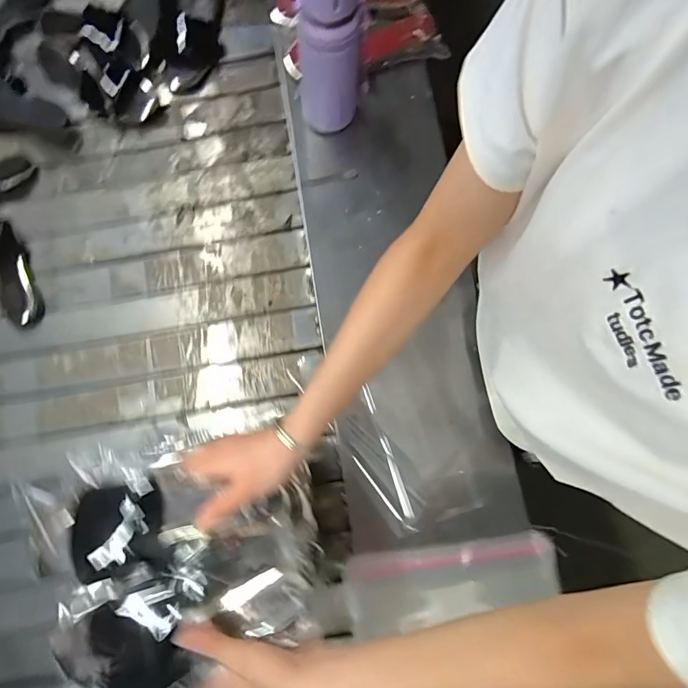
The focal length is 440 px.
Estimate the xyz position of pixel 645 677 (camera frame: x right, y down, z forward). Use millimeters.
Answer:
(185, 206, 266)

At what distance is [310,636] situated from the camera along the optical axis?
0.35 meters

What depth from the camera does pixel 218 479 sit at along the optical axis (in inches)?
15.21

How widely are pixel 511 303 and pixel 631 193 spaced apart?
0.14 metres

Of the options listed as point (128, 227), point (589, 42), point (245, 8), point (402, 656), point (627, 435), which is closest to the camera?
point (589, 42)

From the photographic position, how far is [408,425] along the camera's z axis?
2.075ft

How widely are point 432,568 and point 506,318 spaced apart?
0.36 metres

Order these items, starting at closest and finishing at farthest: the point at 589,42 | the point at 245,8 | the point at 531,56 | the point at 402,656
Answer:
1. the point at 589,42
2. the point at 531,56
3. the point at 402,656
4. the point at 245,8

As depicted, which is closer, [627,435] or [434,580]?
[627,435]

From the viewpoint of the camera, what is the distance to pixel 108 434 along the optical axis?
623 millimetres

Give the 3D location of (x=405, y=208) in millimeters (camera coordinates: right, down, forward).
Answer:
(92, -205, 689)

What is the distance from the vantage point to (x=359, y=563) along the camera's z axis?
0.56m

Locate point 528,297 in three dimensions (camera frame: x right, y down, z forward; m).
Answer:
(0.134, -0.033, 0.329)

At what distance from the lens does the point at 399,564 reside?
1.835 feet

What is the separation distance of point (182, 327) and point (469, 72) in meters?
0.52

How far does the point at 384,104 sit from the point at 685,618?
735 millimetres

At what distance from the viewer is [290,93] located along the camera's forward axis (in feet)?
2.33

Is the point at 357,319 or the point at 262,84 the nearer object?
the point at 357,319

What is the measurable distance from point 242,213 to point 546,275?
0.55 metres

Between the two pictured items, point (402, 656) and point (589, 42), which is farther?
point (402, 656)

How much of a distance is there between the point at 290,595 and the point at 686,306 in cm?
34.5

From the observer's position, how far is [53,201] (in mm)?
724

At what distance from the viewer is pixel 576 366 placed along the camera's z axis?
0.30 metres
